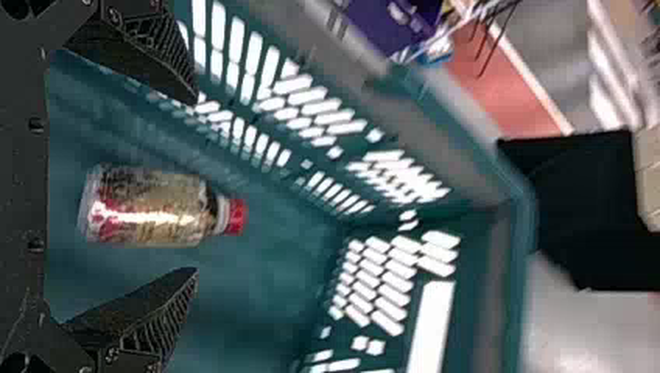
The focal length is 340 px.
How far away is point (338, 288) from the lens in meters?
0.42

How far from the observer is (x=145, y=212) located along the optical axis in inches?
11.36

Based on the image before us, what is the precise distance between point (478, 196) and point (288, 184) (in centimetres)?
21.8

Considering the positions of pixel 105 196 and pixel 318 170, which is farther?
pixel 318 170

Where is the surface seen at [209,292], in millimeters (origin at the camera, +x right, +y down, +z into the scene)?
(-129, 116, 359)

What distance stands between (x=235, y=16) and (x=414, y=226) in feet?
0.89

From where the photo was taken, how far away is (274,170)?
397mm

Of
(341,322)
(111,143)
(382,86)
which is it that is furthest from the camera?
(341,322)

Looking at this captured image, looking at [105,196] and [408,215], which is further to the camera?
[408,215]

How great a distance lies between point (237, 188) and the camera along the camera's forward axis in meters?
0.40

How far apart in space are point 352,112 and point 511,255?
0.556 ft

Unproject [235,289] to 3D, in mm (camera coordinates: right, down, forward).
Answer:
(-106, 118, 377)

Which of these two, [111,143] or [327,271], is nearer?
[111,143]

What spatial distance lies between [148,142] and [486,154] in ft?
1.07

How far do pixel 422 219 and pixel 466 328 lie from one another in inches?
5.04

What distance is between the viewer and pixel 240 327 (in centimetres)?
37.2

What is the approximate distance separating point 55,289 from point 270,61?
0.27 metres

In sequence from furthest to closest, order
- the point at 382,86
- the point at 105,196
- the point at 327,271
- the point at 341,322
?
the point at 327,271
the point at 341,322
the point at 105,196
the point at 382,86

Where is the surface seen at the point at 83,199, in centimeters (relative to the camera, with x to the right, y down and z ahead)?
(-21.3, 1.3, 28.8)

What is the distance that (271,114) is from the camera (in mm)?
297

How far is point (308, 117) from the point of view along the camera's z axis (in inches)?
11.11

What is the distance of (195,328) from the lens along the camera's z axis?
345 mm

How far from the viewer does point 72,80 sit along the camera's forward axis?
31.7 cm
